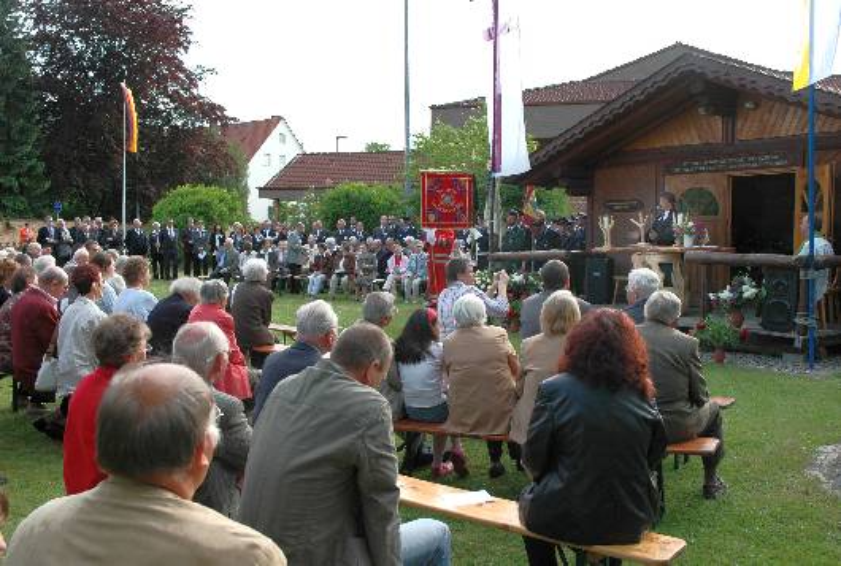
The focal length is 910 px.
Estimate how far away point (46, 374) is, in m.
7.789
